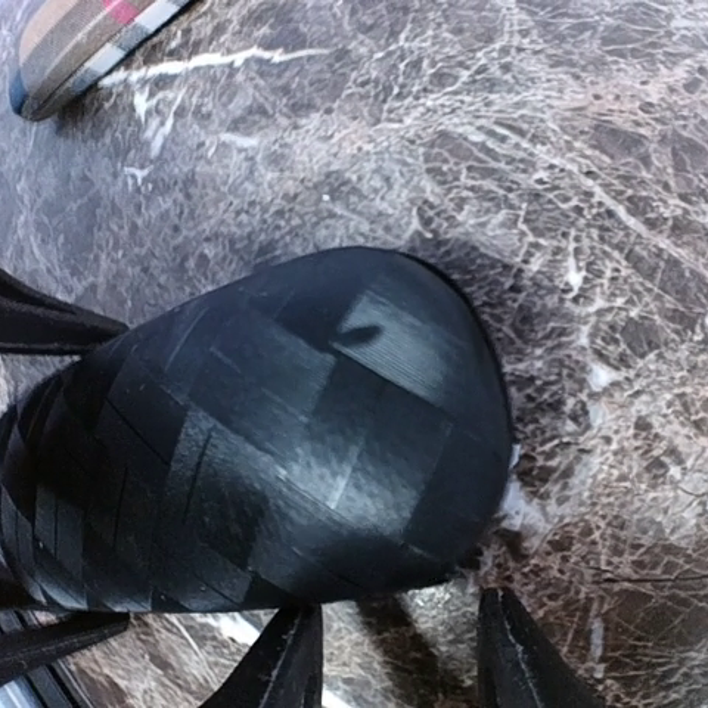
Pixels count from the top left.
What's the horizontal offset of the striped case at (x=74, y=40) from the tool tip in this view? Use a full sentence.
I need to move sideways to line up with the striped case at (x=74, y=40), and the move is 13.8 cm left.

How far is the black woven-pattern case at (x=289, y=441) displaced sideways from the gripper fingers? Use a full sentence.
The lateral move that lines the hand up with the black woven-pattern case at (x=289, y=441) is 1.7 cm left.

What is the projected distance from the fingertips to the striped case at (x=74, y=40) along the approach direction? Use a full sentence.
The along-axis distance from the fingertips to the striped case at (x=74, y=40) works out to 13.3 cm.

